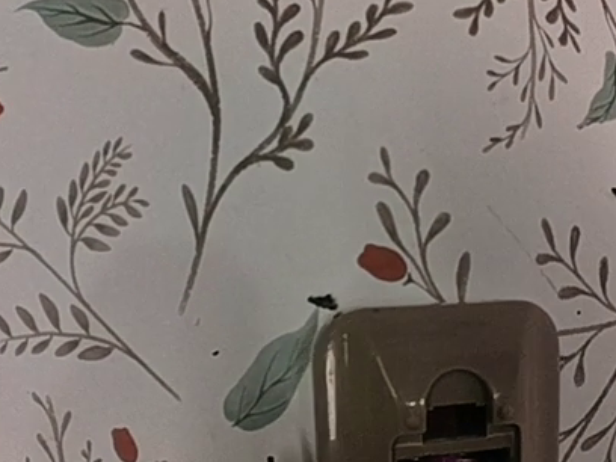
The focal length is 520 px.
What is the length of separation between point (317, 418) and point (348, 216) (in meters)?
0.043

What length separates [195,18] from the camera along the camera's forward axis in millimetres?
115

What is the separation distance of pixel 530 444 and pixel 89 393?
0.092 meters

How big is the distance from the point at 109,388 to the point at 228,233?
44 mm

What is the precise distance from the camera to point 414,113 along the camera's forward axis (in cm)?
11.3

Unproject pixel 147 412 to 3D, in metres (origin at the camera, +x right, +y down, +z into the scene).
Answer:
(-0.035, 0.039, 0.104)

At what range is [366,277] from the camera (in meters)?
0.108

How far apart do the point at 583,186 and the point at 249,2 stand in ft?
0.303

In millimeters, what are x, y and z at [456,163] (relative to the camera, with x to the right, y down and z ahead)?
(33, -15, 111)

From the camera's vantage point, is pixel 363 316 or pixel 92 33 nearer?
pixel 363 316

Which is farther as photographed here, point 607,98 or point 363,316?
point 607,98

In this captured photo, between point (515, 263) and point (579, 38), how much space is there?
0.211ft

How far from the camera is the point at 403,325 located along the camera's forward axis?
9.1 centimetres

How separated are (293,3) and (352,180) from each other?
0.046 m

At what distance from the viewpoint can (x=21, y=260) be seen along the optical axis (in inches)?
4.23

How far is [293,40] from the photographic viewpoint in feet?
0.376

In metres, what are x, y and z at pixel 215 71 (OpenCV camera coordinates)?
(-0.022, -0.036, 0.113)

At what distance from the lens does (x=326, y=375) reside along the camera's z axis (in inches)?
3.59

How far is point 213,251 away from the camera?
108mm

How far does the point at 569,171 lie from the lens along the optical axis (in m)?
0.112
